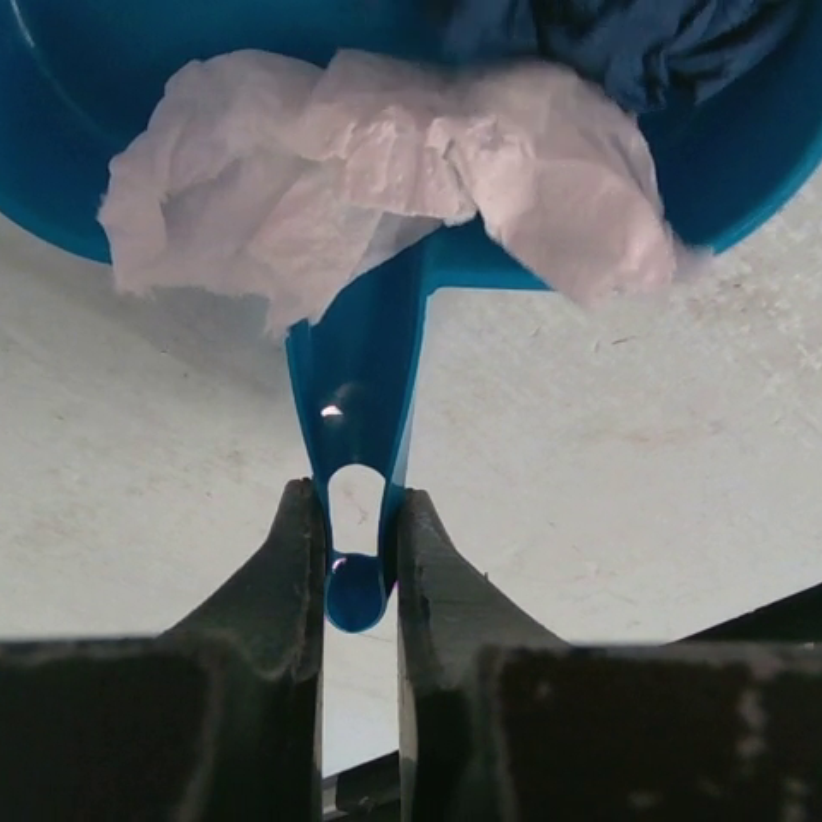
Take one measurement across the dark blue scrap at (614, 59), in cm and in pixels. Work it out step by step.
Real size ≈ 4.1 cm
Edge pixels: (444, 59), (764, 59)
Apparent size = 764 - 444 = 320 px
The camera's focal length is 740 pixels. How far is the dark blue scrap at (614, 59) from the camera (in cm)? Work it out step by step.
Distance = focal length * real size / apparent size = 740 * 4.1 / 320 = 9.5 cm
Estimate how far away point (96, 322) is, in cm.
14.8
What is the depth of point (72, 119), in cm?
10.9
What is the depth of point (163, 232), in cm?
9.3
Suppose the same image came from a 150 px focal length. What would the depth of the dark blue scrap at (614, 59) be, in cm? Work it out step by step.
Distance = focal length * real size / apparent size = 150 * 4.1 / 320 = 1.9 cm
